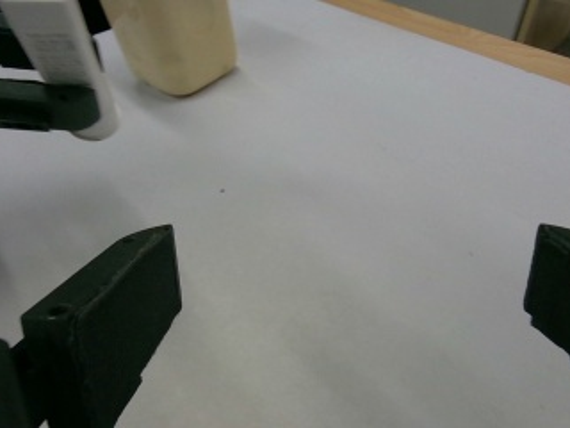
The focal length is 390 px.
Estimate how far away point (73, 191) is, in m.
0.27
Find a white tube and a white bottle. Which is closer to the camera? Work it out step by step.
White tube: at (47, 22), depth: about 15.5 cm
White bottle: at (175, 38), depth: about 30.3 cm
Compare the depths: 15.5 < 30.3
Closer: white tube
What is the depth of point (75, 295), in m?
0.06
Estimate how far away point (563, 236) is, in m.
0.08
